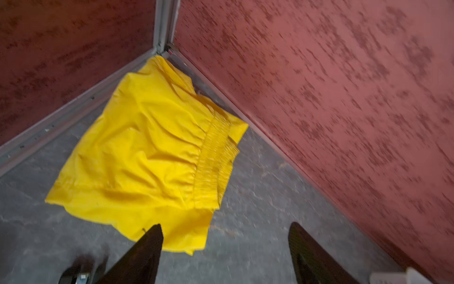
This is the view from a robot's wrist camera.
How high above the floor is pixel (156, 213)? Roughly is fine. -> approximately 0.02 metres
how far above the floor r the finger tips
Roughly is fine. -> approximately 0.26 metres
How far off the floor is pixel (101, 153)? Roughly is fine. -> approximately 0.04 metres
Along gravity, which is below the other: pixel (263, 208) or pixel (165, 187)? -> pixel (263, 208)
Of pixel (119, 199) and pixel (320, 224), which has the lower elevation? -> pixel (320, 224)
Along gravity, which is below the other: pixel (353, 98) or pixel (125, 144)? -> pixel (125, 144)
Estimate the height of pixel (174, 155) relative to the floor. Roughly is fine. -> approximately 0.04 metres
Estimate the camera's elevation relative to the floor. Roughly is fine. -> approximately 0.35 metres
